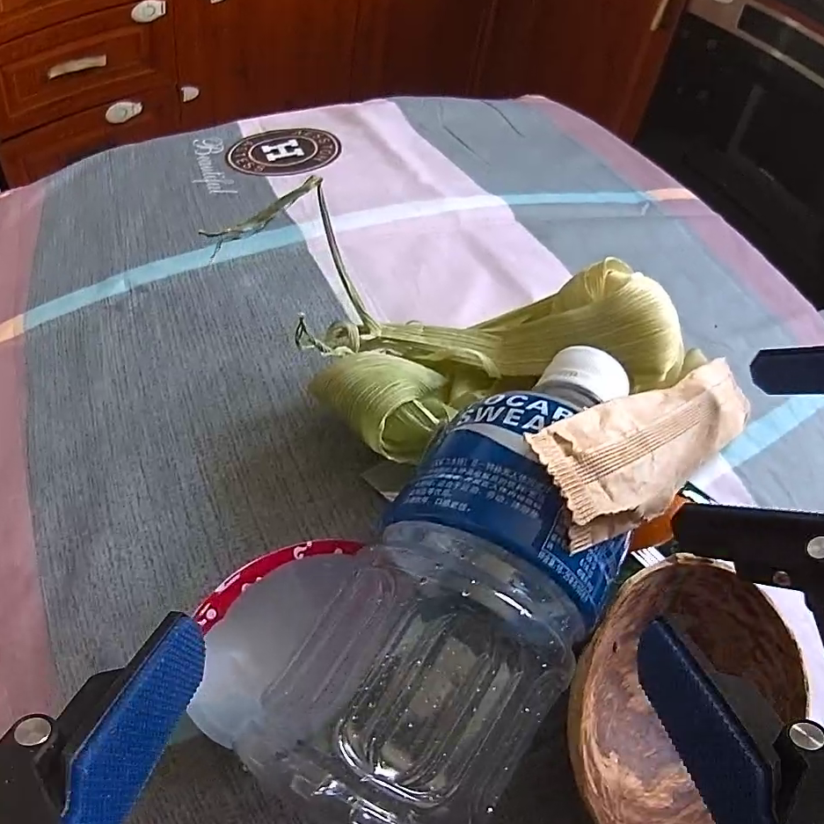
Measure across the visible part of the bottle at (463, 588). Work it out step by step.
True size ≈ 5.4 cm
Edges: (379, 539), (573, 652)
Size in pixels = √((573 - 379)² + (652 - 539)²) = 225 px
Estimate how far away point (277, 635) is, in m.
0.13
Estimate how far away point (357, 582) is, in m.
0.12
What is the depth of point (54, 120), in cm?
74.0
